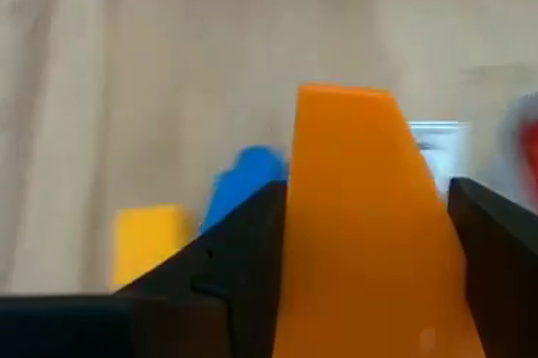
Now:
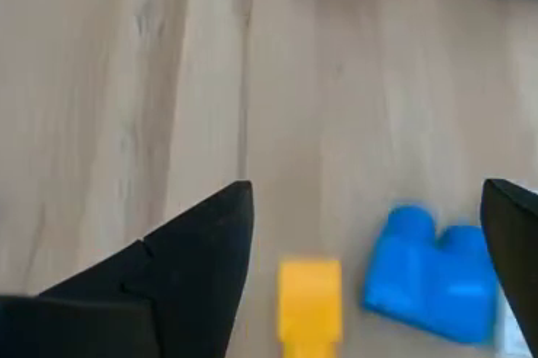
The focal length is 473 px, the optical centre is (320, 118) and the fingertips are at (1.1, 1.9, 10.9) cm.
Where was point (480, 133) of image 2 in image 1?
[342, 75]
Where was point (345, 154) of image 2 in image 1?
[203, 114]
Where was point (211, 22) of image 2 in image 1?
[81, 7]
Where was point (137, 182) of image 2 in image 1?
[3, 169]
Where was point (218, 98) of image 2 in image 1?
[84, 77]
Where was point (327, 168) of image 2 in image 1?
[185, 128]
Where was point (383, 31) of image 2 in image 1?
out of view
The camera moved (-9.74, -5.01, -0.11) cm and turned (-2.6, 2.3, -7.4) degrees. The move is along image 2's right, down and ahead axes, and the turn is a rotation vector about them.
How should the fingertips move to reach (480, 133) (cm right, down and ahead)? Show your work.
Match in image 1: (342, 75)
Lens distortion: small
With the camera's turn undone = (342, 75) rotated by (2.6, -2.3, 7.4) degrees = (330, 55)
Shift in x = 330 - 480 = -150 px
Pixels from centre = 330 - 320 = 10 px
Depth = (focal length × move right - pixels from centre × move ahead) / shift = (473 × (-9.74) - 10 × (-0.11)) / (-150) = (-4607.02 - (-1.1)) / (-150) = -4605.92 / (-150) = 30.7 cm
Right of the camera = (x - centre x) × depth / focal length = (480 - 320) × 30.7 / 473 = 10.4 cm
Down from the camera = (y - centre y) × depth / focal length = (133 - 118) × 30.7 / 473 = 1.0 cm
From the fingertips = (right, down, depth) - fingertips = (10.4, 1.0, 30.7) - (1.1, 1.9, 10.9) = (9.3, -0.9, 19.8) cm
Would the fingertips close on that exact spot? no
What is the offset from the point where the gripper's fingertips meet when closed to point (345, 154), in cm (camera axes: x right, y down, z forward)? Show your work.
Match in image 1: (203, 114)
Lens distortion: small
With the camera's turn undone = (203, 114) rotated by (2.6, -2.3, 7.4) degrees = (185, 76)
Shift in x = 185 - 345 = -160 px
Pixels from centre = 185 - 320 = -135 px
Depth = (focal length × move right - pixels from centre × move ahead) / shift = (473 × (-9.74) - (-135) × (-0.11)) / (-160) = (-4607.02 - 14.85) / (-160) = -4621.87 / (-160) = 28.9 cm
Right of the camera = (x - centre x) × depth / focal length = (345 - 320) × 28.9 / 473 = 1.5 cm
Down from the camera = (y - centre y) × depth / focal length = (154 - 118) × 28.9 / 473 = 2.2 cm
From the fingertips = (right, down, depth) - fingertips = (1.5, 2.2, 28.9) - (1.1, 1.9, 10.9) = (0.4, 0.3, 18.0) cm
Would the fingertips close on that exact spot? no
